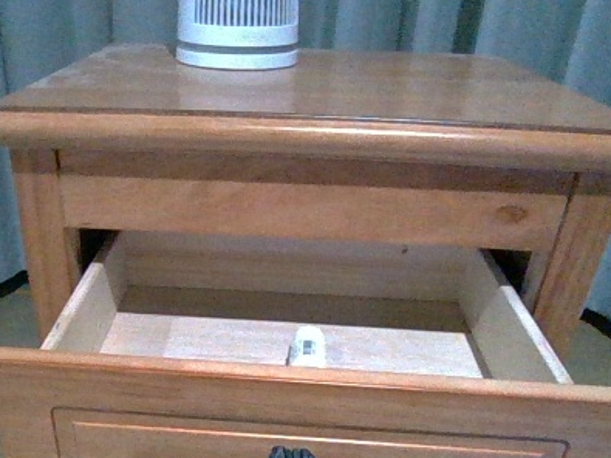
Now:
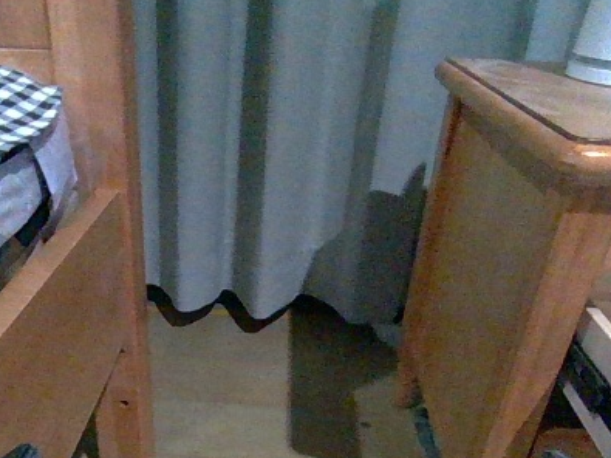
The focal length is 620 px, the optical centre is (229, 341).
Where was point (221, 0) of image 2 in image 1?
hidden
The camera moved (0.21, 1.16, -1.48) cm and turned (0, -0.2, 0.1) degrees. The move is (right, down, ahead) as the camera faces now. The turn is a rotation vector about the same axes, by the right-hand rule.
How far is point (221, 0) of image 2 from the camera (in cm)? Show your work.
In image 1: hidden, so can't triangulate
Estimated depth ≈ 81.9 cm
